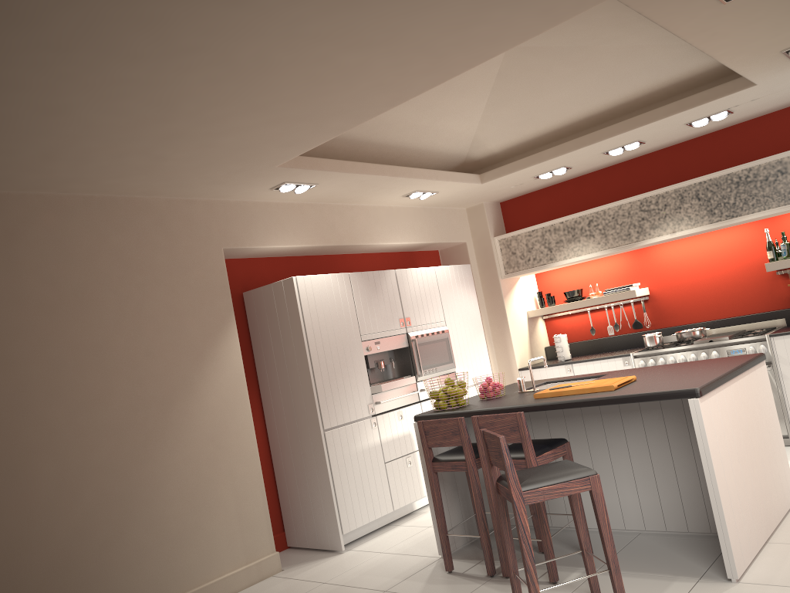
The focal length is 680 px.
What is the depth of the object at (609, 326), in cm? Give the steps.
Endpoints: (606, 305), (611, 336)
True size ≈ 36.0 cm
Size in the image = √((611 - 606)² + (336 - 305)²) = 31 px
Depth = focal length × true size / size in the image = 680 × 36.0 / 31 = 789.7 cm
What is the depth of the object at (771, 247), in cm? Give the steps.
Endpoints: (767, 228), (771, 262)
True size ≈ 32.6 cm
Size in the image = √((771 - 767)² + (262 - 228)²) = 34 px
Depth = focal length × true size / size in the image = 680 × 32.6 / 34 = 652.0 cm
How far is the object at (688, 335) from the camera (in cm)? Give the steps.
Endpoints: (675, 337), (706, 333)
True size ≈ 32.1 cm
Size in the image = √((706 - 675)² + (337 - 333)²) = 31 px
Depth = focal length × true size / size in the image = 680 × 32.1 / 31 = 704.1 cm
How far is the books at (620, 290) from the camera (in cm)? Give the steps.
Endpoints: (603, 292), (638, 286)
True size ≈ 39.8 cm
Size in the image = √((638 - 603)² + (292 - 286)²) = 36 px
Depth = focal length × true size / size in the image = 680 × 39.8 / 36 = 751.8 cm
